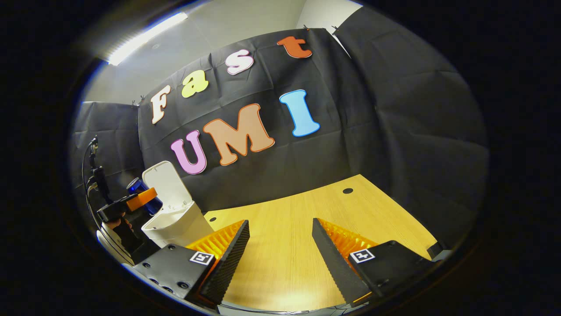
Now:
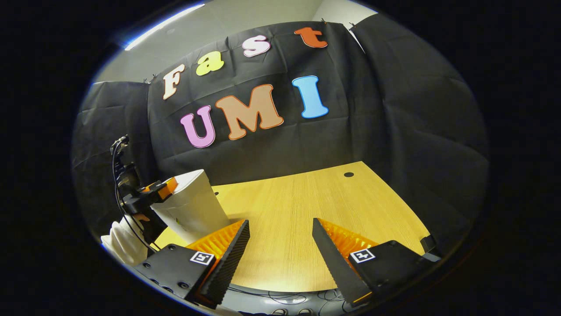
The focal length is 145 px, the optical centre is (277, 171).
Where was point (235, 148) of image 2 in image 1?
[228, 173]
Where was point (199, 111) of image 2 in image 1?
[188, 137]
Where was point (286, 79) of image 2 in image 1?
[273, 96]
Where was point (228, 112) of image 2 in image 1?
[216, 136]
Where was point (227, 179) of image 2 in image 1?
[224, 205]
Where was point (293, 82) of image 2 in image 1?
[281, 99]
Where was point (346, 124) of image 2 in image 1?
[340, 138]
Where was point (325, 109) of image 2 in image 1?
[316, 125]
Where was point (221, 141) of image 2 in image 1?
[212, 167]
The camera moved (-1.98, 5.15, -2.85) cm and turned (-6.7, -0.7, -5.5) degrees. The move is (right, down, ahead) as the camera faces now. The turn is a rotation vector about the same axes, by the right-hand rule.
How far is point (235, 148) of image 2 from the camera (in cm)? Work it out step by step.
Same point in image 1: (228, 173)
Lens distortion: small
Corrected for the turn = (228, 173) rotated by (6.7, 0.7, 5.5) degrees = (230, 151)
Shift in x = 230 − 235 = -5 px, too small to triangulate
Estimated depth ≈ 89.4 cm
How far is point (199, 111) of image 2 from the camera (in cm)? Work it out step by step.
Same point in image 1: (188, 137)
Lens distortion: too large to triangulate
Estimated depth ≈ 79.6 cm
